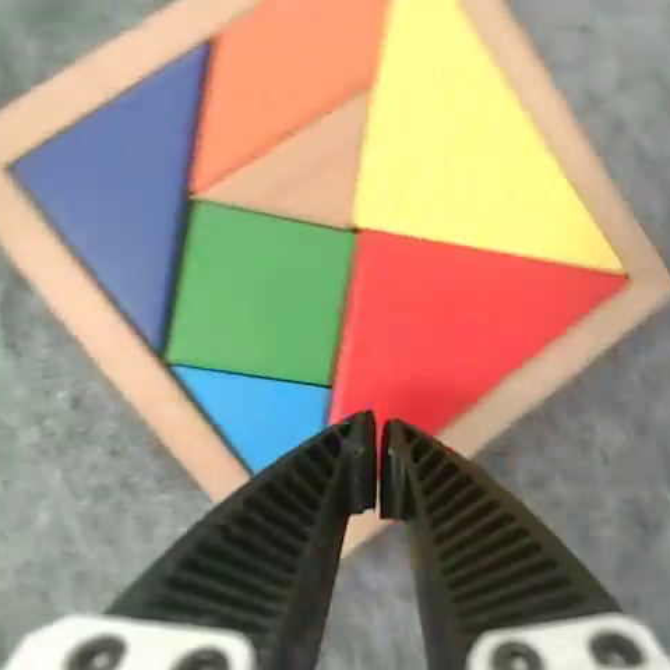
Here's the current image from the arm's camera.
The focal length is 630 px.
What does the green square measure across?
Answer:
3.6 cm
